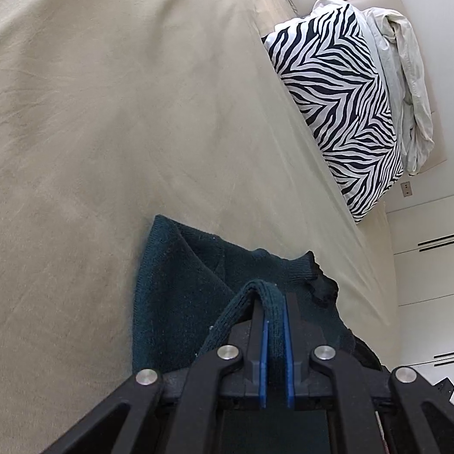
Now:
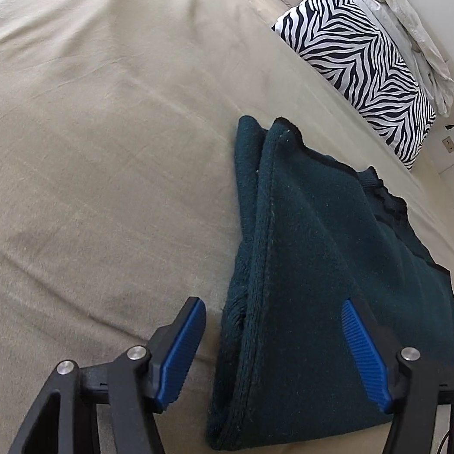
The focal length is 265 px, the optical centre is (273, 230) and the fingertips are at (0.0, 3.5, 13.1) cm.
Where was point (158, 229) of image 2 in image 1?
[46, 398]
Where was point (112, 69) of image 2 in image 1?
out of view
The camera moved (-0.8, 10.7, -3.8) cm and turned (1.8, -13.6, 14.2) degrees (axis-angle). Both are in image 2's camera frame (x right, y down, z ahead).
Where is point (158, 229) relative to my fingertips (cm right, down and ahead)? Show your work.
In image 1: (46, 398)
Lens distortion: too large to triangulate
Depth by eye ~ 12.6 cm
Right of the camera ~ -5.8 cm
Down from the camera ~ 0.0 cm
From the fingertips = (right, down, depth) - fingertips = (-5.8, 0.0, 12.6) - (0.0, 3.5, 13.1) = (-5.8, -3.5, -0.5) cm
If I closed now, would that point be between the fingertips? no
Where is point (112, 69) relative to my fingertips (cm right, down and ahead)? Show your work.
In image 1: out of view, so can't triangulate
Depth by eye ~ 14.2 cm
Right of the camera ~ -11.9 cm
Down from the camera ~ -11.9 cm
From the fingertips = (right, down, depth) - fingertips = (-11.9, -11.9, 14.2) - (0.0, 3.5, 13.1) = (-11.9, -15.4, 1.1) cm
If I closed now, would that point be between the fingertips? no
